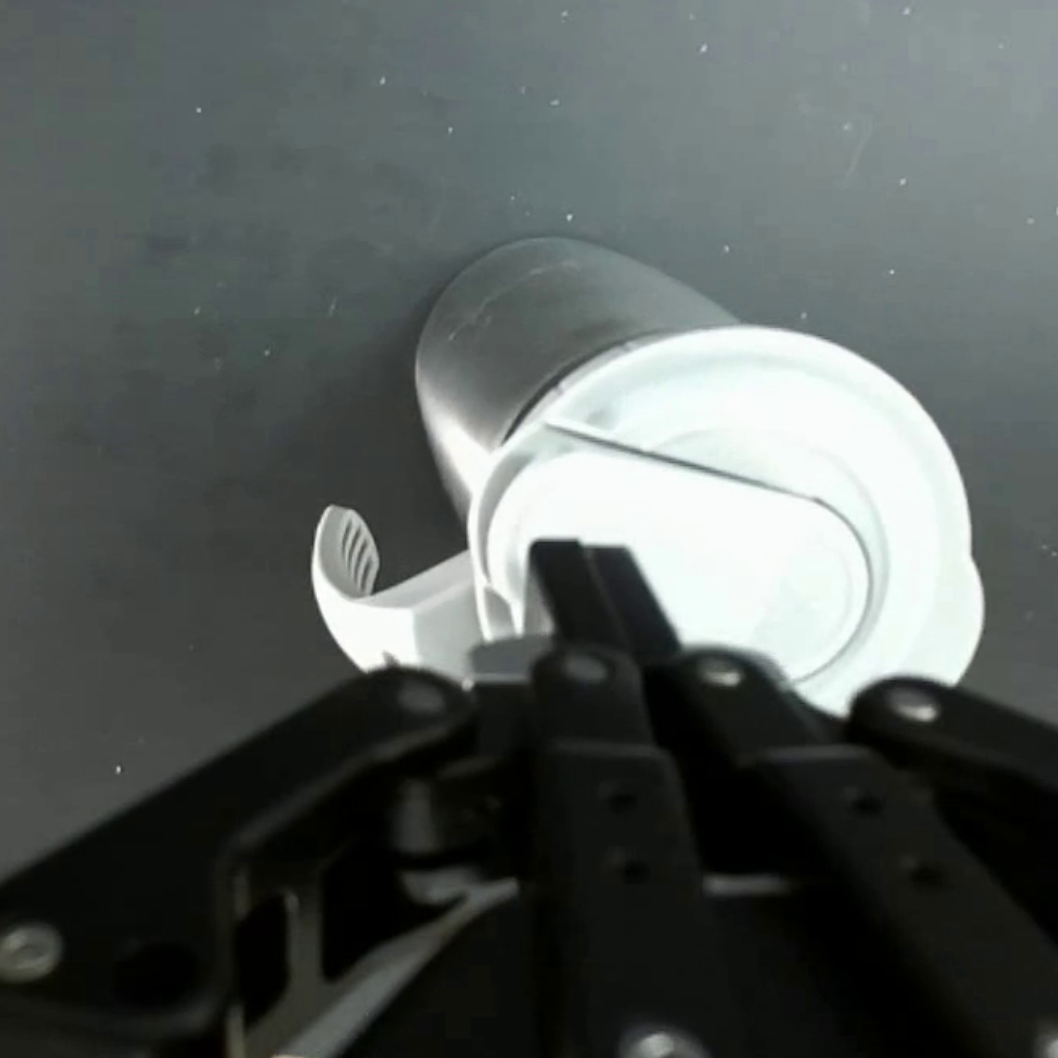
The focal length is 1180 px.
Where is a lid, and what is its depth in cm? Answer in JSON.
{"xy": [729, 451], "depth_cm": 20.4}
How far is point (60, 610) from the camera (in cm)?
46.9
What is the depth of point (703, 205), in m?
0.429
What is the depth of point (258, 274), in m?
0.435
